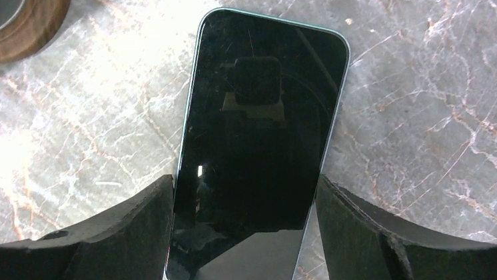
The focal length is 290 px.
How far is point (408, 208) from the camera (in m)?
0.155
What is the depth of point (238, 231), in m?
0.155
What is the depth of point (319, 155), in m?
0.146
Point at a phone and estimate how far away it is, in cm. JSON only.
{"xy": [270, 61], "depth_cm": 13.4}
